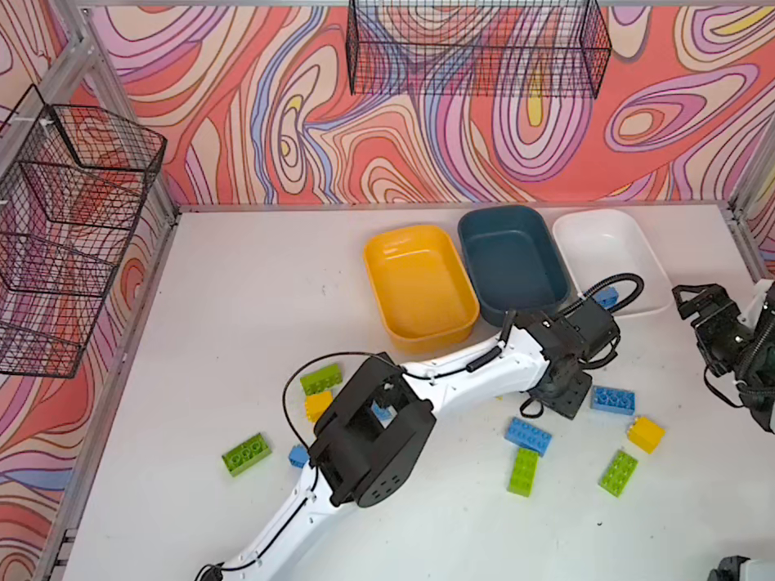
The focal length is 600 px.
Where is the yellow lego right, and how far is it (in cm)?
(644, 433), 90.9 cm
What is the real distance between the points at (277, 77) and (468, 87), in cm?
34.3
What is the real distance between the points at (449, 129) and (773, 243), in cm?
68.0
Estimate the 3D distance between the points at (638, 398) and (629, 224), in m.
0.340
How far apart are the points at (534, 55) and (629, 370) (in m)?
0.568
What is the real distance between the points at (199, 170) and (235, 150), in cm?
9.7
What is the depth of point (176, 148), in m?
1.171
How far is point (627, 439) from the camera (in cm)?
91.7
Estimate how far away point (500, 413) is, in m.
0.950
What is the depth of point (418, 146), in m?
1.188
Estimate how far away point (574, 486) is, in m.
0.869
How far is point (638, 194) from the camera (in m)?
1.289
